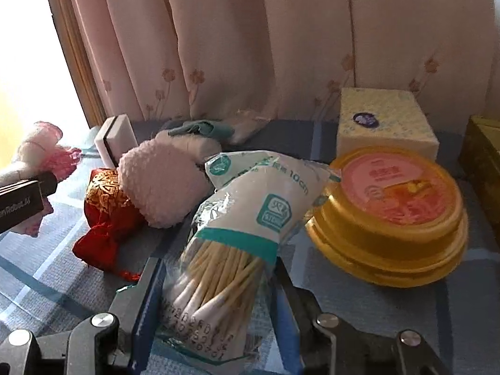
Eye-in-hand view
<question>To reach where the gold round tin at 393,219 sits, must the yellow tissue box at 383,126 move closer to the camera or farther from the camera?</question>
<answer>Closer.</answer>
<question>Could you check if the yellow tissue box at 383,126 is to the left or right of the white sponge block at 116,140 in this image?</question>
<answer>Right.</answer>
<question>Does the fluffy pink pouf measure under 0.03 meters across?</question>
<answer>No.</answer>
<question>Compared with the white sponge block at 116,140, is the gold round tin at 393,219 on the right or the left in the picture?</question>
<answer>Right.</answer>
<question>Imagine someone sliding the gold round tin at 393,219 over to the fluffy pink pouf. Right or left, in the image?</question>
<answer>Left.</answer>
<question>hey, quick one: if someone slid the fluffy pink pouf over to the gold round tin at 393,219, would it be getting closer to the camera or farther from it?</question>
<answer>Closer.</answer>
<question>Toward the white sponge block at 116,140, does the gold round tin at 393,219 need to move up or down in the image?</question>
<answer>Up.</answer>
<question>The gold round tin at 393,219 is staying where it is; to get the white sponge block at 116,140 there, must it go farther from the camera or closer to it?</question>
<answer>Closer.</answer>
